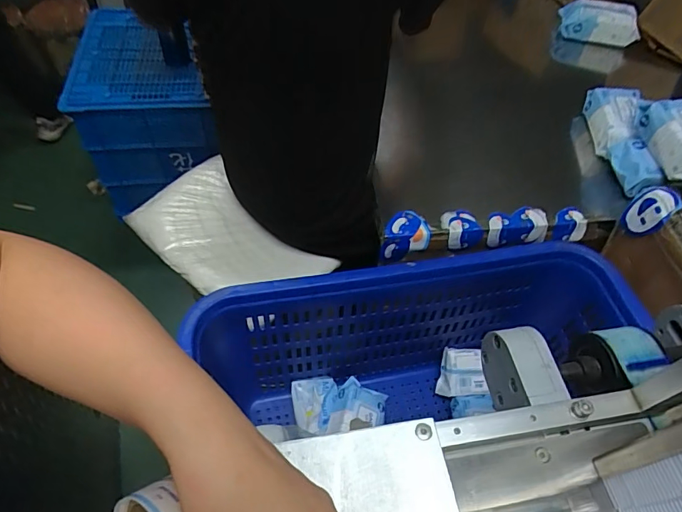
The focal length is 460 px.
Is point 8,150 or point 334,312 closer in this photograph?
point 334,312

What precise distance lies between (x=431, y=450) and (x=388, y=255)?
0.489 metres

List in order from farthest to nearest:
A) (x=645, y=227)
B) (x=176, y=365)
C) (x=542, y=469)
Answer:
1. (x=645, y=227)
2. (x=542, y=469)
3. (x=176, y=365)

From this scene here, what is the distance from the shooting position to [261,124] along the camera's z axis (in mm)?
1361

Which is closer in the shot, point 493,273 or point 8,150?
point 493,273

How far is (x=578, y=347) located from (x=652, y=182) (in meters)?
0.461

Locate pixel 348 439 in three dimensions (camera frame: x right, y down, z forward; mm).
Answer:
(6, 141, 340)

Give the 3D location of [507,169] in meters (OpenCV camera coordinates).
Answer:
(0.496, -0.254, 1.385)

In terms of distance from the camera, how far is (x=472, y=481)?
371 millimetres

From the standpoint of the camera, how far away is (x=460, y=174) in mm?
1404

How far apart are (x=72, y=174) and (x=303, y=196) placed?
3.047 feet

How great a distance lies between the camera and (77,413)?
1.003m

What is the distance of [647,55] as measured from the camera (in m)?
1.110

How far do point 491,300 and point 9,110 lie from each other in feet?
6.070

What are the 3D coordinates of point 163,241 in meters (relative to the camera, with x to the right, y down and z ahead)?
(-0.365, -0.028, 0.939)

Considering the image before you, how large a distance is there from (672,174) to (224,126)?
43.46 inches

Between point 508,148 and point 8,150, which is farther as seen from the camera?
point 8,150

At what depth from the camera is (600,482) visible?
0.375 m

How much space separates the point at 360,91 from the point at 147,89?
58.8 cm

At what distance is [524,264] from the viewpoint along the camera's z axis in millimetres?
775

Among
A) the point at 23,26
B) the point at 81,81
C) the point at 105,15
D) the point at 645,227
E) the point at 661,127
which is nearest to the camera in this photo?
the point at 645,227

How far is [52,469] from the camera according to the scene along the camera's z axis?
888 mm

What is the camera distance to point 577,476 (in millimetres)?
380
